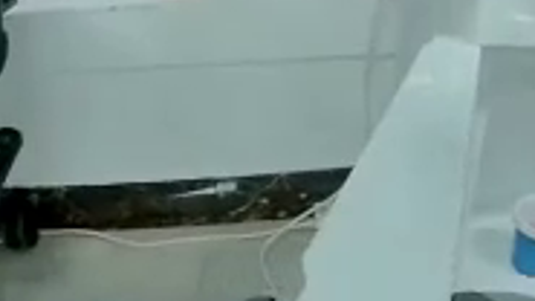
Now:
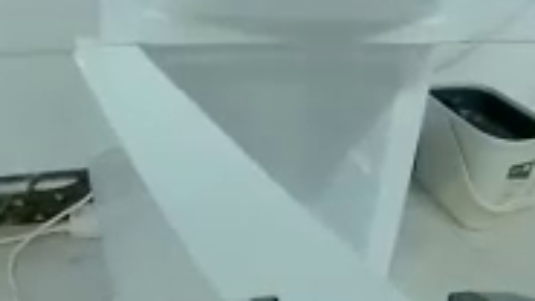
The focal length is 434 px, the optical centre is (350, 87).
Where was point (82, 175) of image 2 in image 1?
[339, 173]
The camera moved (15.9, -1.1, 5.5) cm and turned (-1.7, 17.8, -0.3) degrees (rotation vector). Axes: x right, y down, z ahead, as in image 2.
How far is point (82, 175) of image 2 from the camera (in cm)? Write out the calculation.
Match in image 1: (339, 173)
Lens distortion: too large to triangulate
Depth ≈ 60.6 cm
